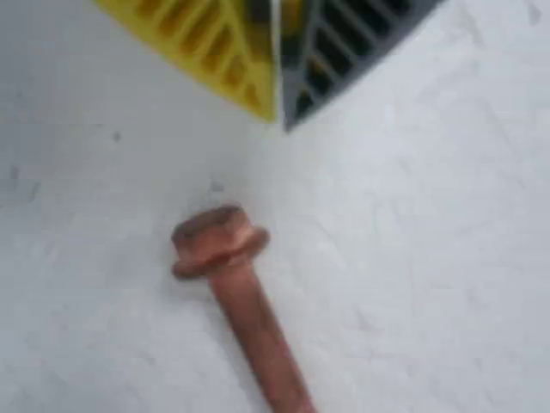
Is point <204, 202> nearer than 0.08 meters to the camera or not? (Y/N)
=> N.
